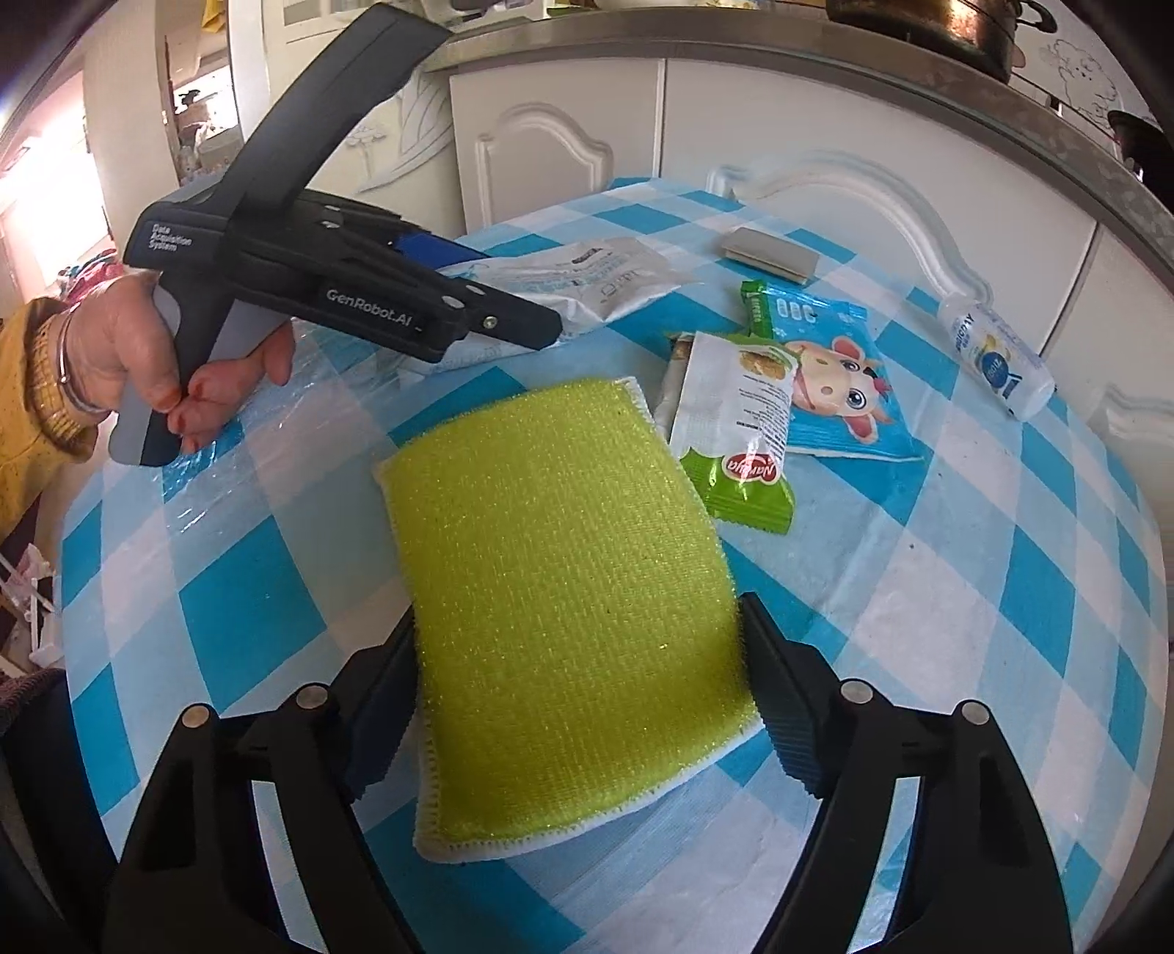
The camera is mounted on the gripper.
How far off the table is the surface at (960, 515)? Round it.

Its height is 0.00 metres.

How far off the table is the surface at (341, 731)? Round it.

Its height is 0.04 metres.

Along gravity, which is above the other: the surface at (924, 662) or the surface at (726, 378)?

The surface at (726, 378) is higher.

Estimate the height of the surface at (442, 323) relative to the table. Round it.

It's 0.05 metres up.

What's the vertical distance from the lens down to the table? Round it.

The camera is at 0.12 metres.

